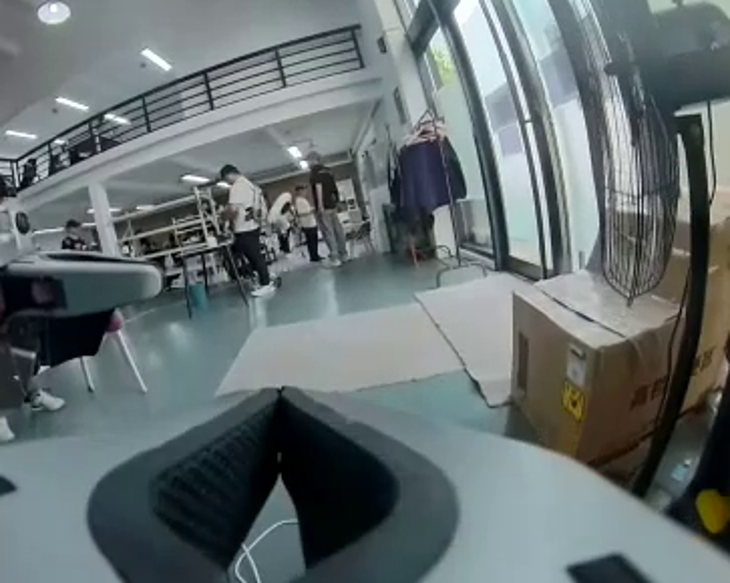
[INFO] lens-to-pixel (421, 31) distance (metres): 2.6
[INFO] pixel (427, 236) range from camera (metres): 3.7
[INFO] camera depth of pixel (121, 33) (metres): 2.9
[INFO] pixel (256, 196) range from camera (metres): 3.3
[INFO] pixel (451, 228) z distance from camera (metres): 3.6
